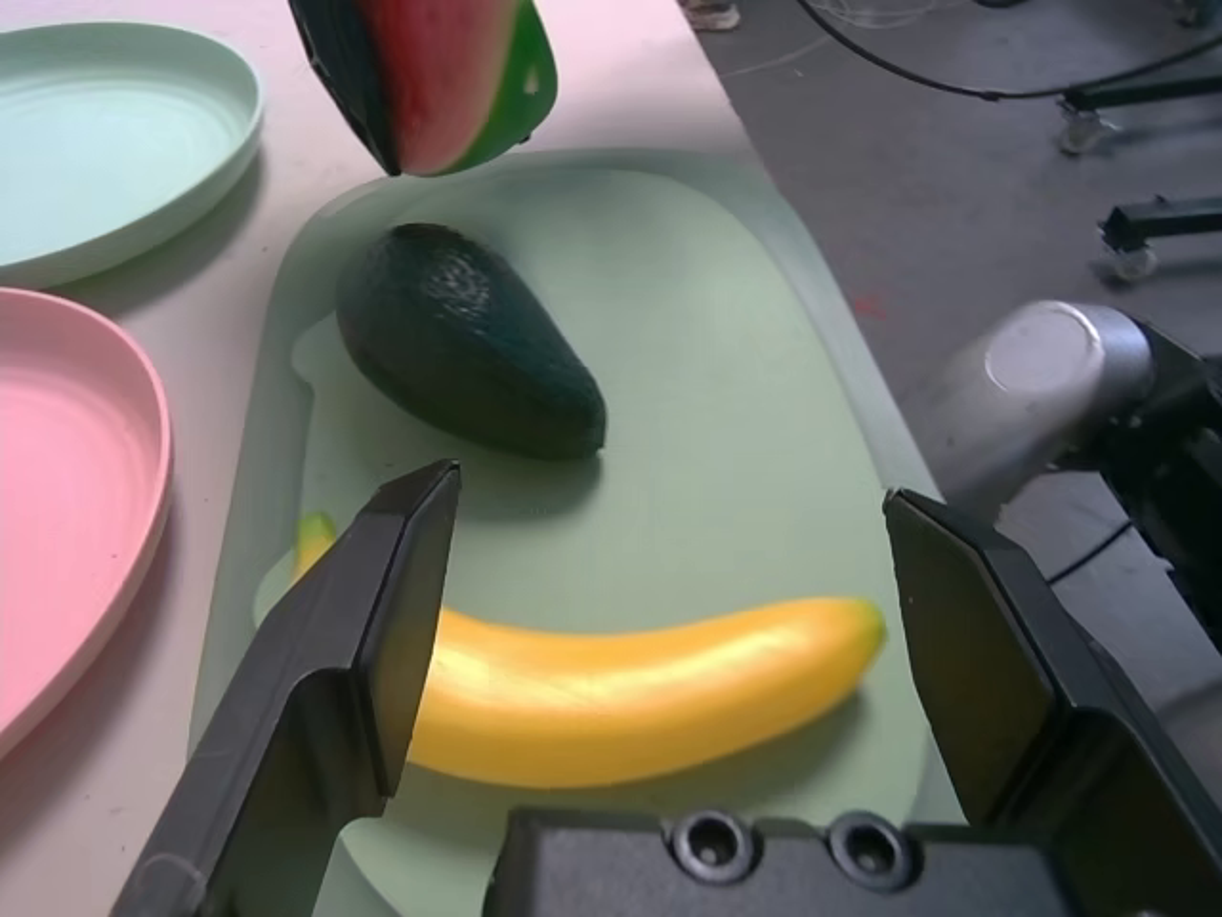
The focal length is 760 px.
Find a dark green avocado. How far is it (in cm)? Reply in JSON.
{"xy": [443, 325], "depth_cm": 21.8}
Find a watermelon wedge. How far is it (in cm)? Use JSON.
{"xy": [440, 85], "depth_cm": 25.6}
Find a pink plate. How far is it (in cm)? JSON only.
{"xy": [83, 396], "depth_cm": 25.8}
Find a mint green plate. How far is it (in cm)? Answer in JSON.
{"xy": [128, 119], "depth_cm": 36.6}
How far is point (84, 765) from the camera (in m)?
0.189
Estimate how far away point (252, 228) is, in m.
0.322
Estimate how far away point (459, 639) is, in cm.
17.5
